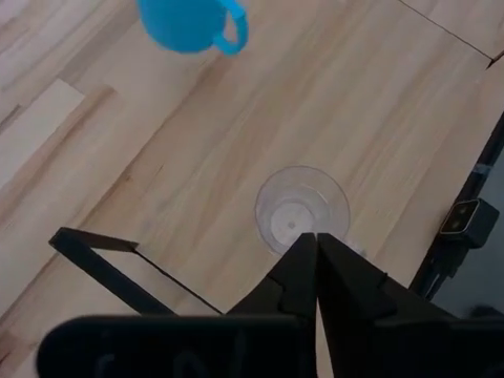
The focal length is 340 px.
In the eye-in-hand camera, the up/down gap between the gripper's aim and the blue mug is 9.8 cm up.
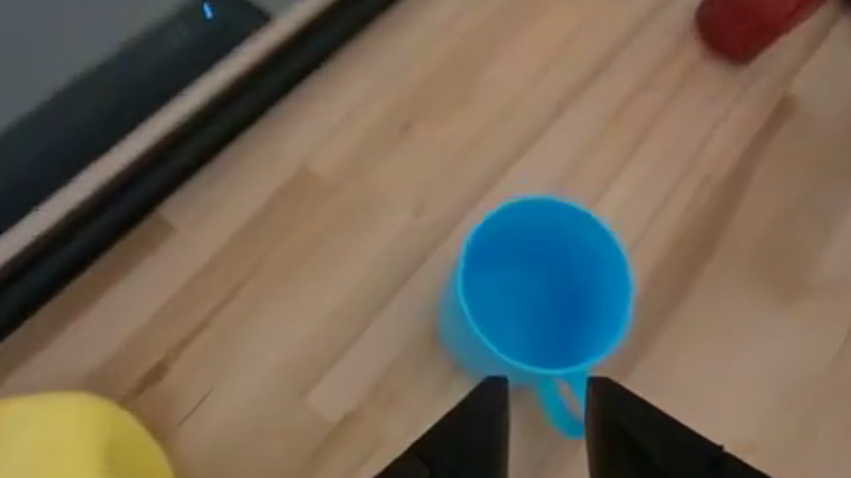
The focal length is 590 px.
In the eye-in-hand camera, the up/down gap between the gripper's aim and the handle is 11.9 cm down.
